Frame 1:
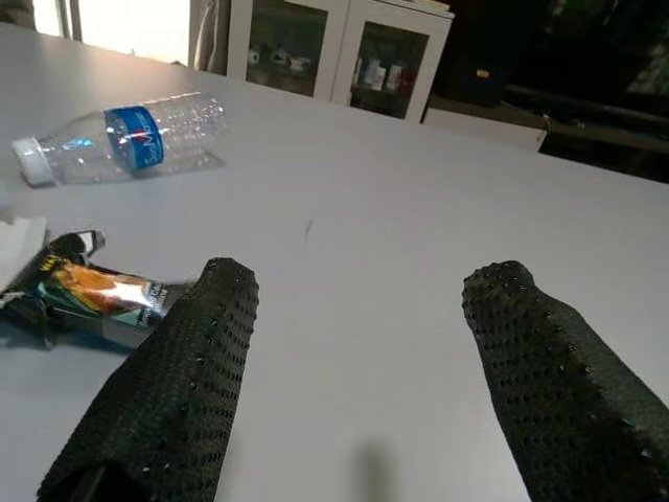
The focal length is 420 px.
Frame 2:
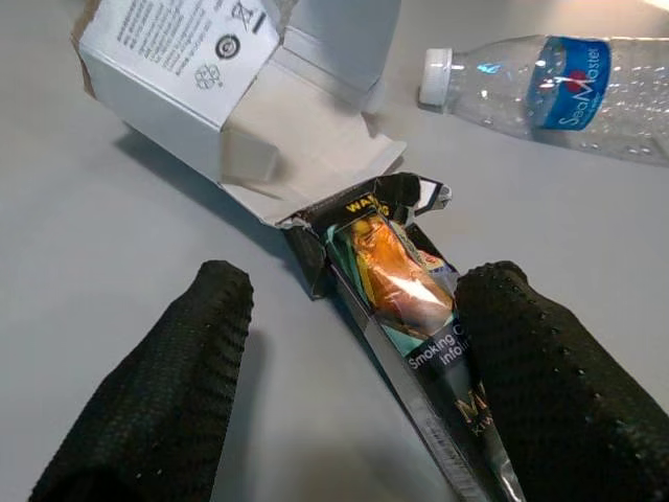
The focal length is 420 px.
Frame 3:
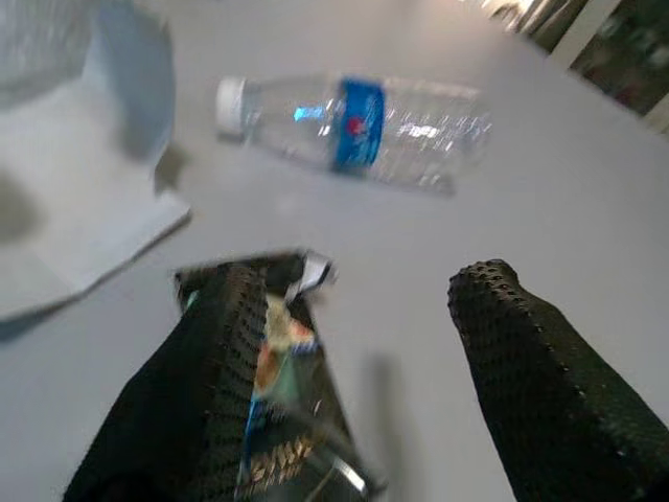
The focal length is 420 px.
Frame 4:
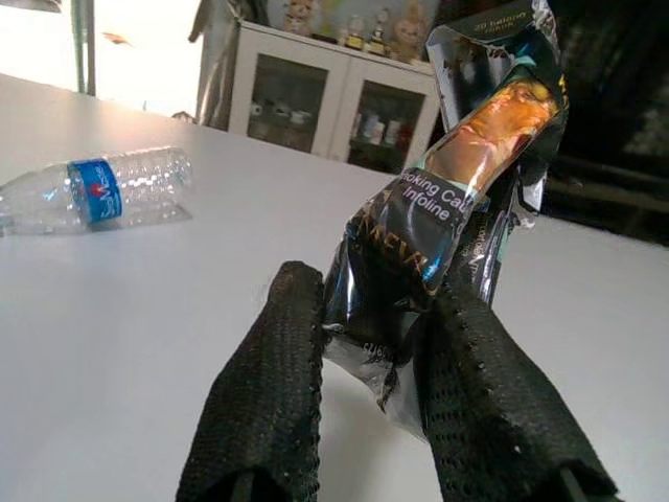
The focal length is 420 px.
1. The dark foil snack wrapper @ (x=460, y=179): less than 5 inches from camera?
yep
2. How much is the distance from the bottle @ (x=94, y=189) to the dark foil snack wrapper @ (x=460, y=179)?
11.9 inches
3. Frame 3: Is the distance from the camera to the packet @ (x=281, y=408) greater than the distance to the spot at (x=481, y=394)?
yep
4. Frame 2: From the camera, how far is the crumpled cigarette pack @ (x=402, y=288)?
4.5 inches
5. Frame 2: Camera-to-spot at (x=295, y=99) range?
8.5 inches
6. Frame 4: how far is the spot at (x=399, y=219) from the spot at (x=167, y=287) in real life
9.4 inches
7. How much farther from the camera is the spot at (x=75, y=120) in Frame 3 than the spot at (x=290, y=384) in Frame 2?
3.1 inches
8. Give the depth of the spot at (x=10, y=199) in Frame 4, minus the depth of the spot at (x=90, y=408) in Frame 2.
8.8 inches
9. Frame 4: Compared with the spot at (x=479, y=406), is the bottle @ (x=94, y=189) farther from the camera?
yep
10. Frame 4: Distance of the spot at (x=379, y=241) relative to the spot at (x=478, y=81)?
2.5 inches
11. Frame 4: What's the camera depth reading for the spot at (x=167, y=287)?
10.9 inches
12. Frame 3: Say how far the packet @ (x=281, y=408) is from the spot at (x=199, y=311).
3.2 inches
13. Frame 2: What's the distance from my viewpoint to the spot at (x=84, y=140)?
7.1 inches
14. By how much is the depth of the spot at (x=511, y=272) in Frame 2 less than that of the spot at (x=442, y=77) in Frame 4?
1.1 inches
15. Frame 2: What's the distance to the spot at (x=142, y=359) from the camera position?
2.6 inches
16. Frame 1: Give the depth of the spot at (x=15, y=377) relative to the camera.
6.6 inches
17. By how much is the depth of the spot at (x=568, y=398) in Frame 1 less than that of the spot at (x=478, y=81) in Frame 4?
1.8 inches
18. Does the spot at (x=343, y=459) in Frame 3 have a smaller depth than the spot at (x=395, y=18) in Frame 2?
yep
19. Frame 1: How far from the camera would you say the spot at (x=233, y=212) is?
12.3 inches
